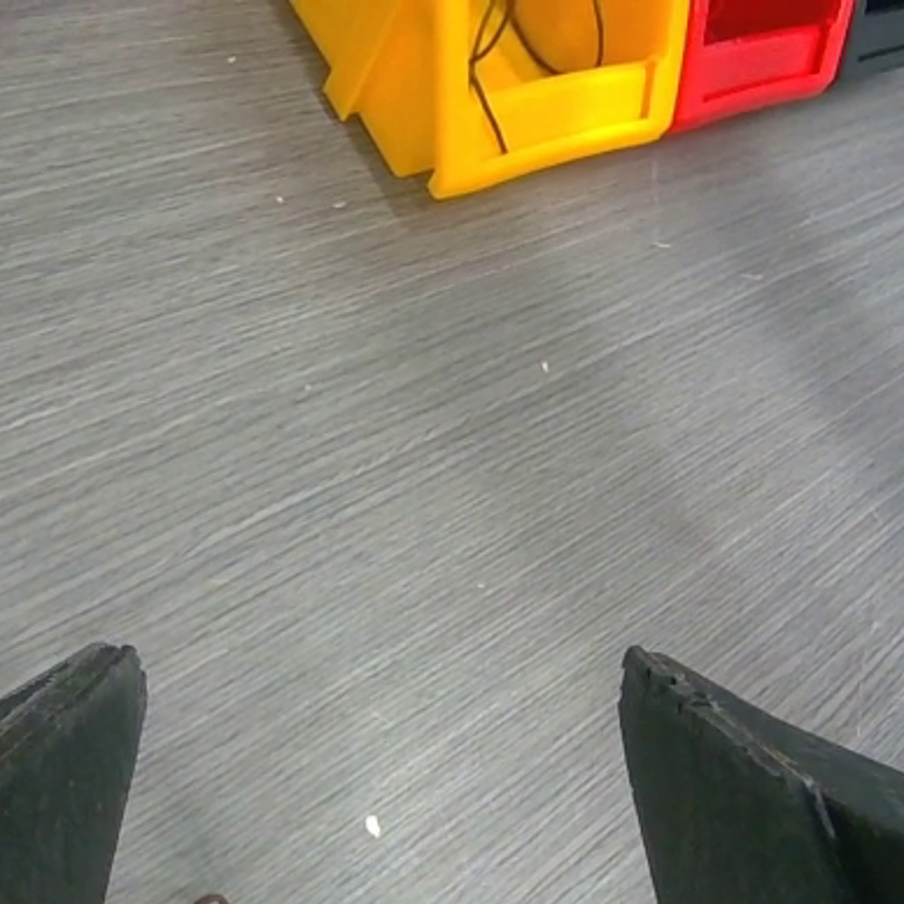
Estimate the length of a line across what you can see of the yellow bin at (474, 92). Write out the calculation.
Physical size ≈ 13.0 cm
Edges: (329, 99), (674, 99)
Size in pixels = 674 - 329 = 345 px
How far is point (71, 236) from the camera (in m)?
0.27
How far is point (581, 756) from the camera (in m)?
0.28
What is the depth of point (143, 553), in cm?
24.5
